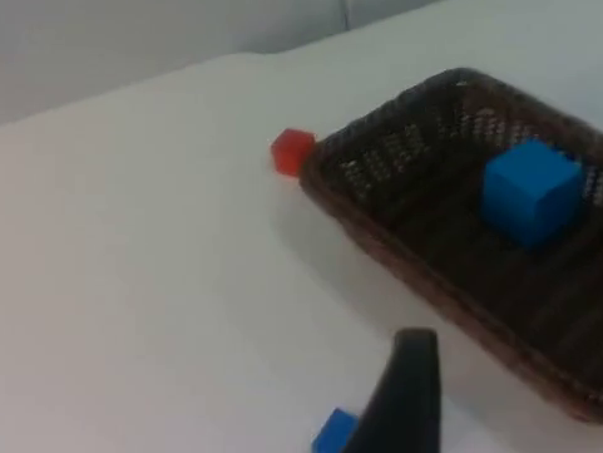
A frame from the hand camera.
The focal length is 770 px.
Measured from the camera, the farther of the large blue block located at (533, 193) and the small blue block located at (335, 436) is the large blue block.
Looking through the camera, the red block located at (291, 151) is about 0.628 m away.
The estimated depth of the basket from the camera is 0.549 m.
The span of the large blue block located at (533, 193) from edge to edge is 0.076 m.
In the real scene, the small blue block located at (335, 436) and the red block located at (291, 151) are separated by 0.254 m, point to point.
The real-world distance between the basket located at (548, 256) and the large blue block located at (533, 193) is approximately 0.057 m.
